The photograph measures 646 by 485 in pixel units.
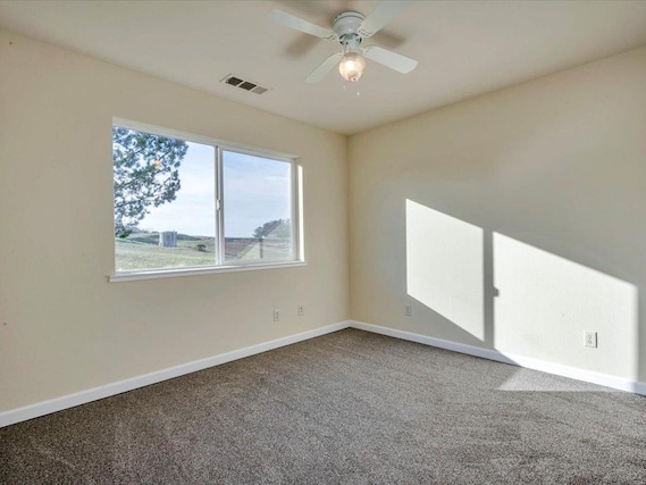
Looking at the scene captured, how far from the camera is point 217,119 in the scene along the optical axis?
3.26 meters

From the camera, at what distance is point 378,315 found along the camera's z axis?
4.18 m

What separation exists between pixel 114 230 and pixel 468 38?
292cm

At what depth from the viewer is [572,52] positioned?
2438 millimetres

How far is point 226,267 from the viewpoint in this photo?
331 centimetres

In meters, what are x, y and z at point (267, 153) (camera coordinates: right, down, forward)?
(-0.60, -0.96, 3.72)

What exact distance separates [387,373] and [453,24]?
2.65 m

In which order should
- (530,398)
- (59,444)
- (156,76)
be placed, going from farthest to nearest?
(156,76) → (530,398) → (59,444)

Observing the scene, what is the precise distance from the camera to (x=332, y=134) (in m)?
4.31

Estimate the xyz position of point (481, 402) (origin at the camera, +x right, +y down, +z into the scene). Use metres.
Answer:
(1.13, 1.13, 2.36)

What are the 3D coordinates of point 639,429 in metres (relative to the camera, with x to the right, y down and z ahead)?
(1.90, 1.12, 1.97)

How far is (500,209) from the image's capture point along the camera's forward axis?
3103mm

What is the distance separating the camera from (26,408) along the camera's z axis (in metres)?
2.31

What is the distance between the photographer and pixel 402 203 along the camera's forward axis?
12.8 feet

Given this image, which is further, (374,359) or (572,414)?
(374,359)

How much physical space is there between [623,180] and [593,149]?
0.32 m

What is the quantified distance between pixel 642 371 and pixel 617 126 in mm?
1817

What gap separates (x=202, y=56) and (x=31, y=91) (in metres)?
1.14

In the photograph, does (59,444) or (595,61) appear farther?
(595,61)

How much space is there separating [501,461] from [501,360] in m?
1.57

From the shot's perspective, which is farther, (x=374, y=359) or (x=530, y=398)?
(x=374, y=359)

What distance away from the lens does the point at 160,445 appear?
198 centimetres

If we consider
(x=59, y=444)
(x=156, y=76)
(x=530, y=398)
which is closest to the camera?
(x=59, y=444)
